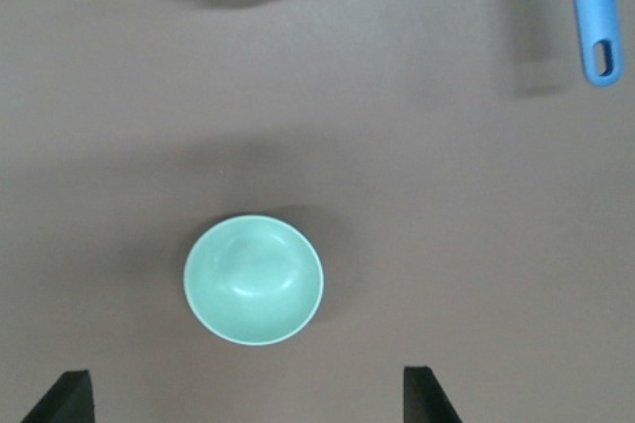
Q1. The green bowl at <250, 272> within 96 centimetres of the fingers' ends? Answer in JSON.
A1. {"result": true}

